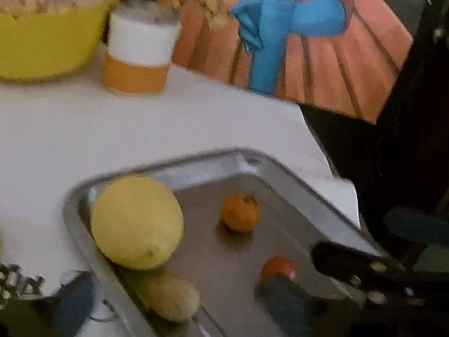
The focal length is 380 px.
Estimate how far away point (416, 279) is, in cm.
13.4
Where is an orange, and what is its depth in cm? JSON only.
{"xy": [241, 209], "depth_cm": 27.4}
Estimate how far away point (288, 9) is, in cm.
70.1
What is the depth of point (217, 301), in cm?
23.0
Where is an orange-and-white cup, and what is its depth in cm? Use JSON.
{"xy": [144, 30], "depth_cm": 38.7}
